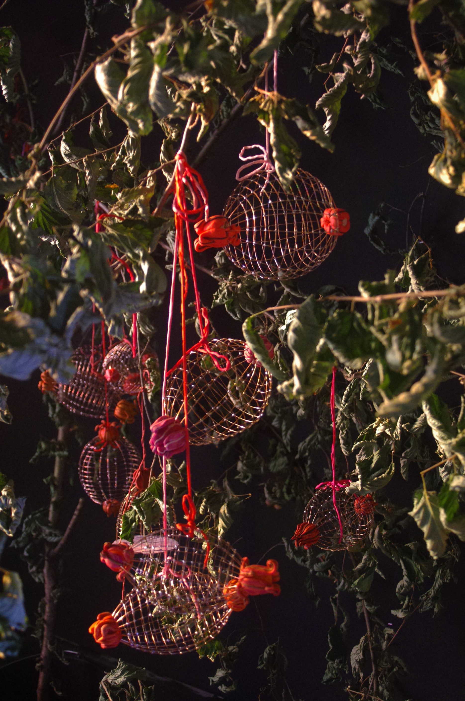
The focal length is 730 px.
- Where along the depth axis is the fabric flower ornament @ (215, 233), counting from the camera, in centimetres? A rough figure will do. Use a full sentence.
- Looking through the camera, the fabric flower ornament @ (215, 233) is about 55 cm away.
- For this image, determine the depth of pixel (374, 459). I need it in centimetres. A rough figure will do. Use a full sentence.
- In this image, the depth of pixel (374, 459) is roughly 56 cm.
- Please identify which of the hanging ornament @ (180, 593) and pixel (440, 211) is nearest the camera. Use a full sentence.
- Comparing the hanging ornament @ (180, 593) and pixel (440, 211), the smaller distance from the camera belongs to the hanging ornament @ (180, 593).
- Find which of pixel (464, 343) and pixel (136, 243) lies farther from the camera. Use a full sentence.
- Depth comparison of pixel (464, 343) and pixel (136, 243): the farther is pixel (136, 243).
